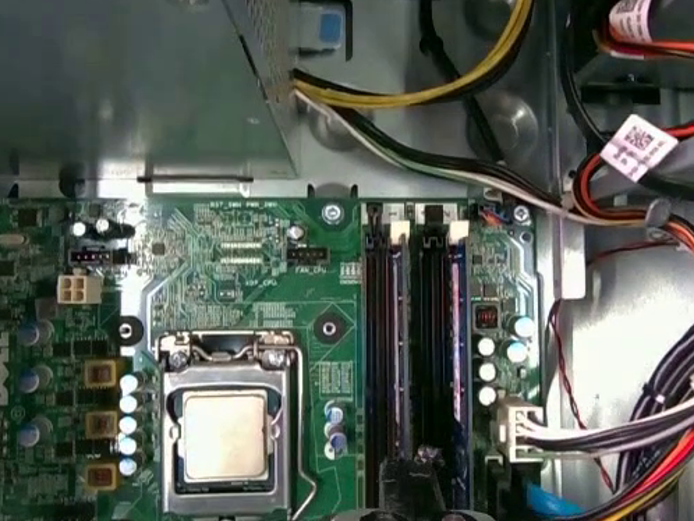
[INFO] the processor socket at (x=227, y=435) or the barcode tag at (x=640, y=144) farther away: The processor socket
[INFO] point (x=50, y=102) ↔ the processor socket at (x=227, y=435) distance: 12.4 cm
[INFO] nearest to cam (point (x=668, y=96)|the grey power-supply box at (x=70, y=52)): The grey power-supply box at (x=70, y=52)
